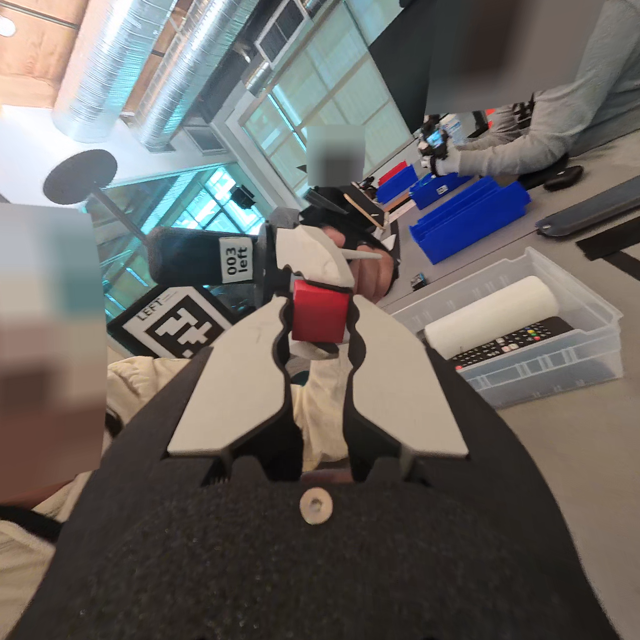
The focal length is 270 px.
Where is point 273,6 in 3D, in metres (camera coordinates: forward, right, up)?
(3.360, -0.582, 3.919)

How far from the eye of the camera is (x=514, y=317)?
0.422 metres

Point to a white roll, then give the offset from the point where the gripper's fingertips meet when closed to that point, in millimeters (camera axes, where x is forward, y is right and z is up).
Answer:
(491,317), offset (291, 278, -5)

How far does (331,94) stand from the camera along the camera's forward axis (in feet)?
14.116

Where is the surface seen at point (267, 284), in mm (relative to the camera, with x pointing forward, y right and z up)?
(212, -41, 28)

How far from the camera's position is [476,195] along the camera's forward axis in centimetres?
88.4

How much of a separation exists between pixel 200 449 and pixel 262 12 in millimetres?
5224

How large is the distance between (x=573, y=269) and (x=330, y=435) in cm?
52.0

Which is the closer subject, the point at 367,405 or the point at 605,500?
the point at 367,405

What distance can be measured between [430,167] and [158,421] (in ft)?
3.608

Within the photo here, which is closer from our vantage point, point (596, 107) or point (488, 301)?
point (488, 301)

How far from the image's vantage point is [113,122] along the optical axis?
8.751 feet

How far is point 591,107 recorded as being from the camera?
73.0 centimetres

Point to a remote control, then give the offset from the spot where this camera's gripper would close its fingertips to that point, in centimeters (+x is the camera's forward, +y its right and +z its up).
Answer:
[512, 341], offset (27.6, 30.2, -4.3)

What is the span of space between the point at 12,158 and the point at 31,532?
129.63 inches

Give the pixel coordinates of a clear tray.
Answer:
(588,360)

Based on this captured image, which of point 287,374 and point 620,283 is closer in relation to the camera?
point 287,374

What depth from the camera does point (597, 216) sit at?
0.518 m

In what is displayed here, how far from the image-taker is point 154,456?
0.060 metres

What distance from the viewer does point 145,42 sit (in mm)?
2192
